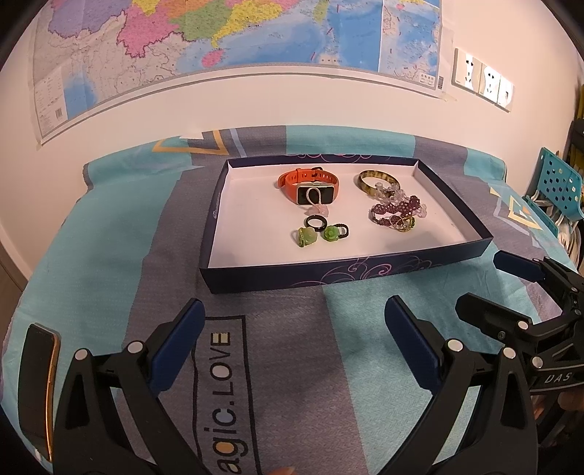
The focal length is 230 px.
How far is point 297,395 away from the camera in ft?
0.379

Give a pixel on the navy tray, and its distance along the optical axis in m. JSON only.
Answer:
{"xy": [339, 272], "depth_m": 0.167}

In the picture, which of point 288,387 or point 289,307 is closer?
point 288,387

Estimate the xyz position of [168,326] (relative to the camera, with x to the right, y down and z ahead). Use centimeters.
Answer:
(-5.2, 3.8, 7.7)

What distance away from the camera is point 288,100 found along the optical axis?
1.065ft

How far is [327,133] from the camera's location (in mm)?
354

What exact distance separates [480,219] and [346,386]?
11.90 inches

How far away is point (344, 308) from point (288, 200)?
0.144 metres

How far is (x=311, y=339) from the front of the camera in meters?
0.145

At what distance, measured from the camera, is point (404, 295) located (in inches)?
6.70

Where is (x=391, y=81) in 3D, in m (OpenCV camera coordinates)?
(0.176, -0.277, 0.304)

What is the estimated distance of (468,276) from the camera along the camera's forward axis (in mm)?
180

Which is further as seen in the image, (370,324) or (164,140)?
(164,140)

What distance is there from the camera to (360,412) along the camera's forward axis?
0.344ft

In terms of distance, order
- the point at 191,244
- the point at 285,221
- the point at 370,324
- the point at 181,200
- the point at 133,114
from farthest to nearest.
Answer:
the point at 133,114 > the point at 181,200 > the point at 285,221 > the point at 191,244 > the point at 370,324

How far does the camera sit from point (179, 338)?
7.8 centimetres

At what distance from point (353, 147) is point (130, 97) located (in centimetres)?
42.3

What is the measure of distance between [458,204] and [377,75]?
0.257 meters
